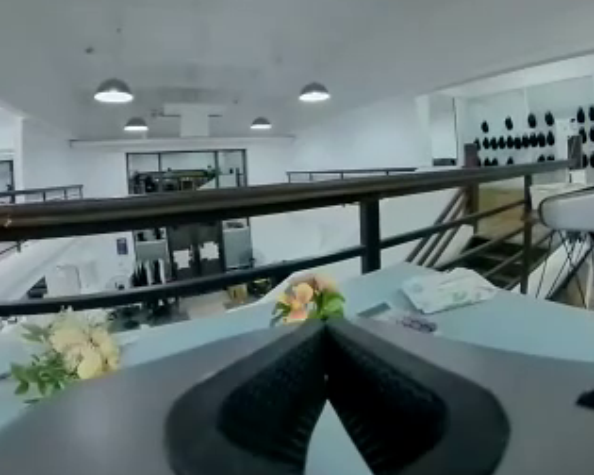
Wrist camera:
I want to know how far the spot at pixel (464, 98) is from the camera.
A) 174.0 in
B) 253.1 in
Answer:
A
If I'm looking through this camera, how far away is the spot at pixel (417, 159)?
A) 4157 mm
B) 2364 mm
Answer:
A
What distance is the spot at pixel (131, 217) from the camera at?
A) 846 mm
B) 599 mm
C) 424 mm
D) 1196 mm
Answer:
B
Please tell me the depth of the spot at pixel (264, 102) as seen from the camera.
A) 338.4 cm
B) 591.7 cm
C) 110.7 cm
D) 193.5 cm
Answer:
B
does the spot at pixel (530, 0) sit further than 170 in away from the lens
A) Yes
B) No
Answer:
B
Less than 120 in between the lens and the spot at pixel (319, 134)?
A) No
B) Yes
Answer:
A
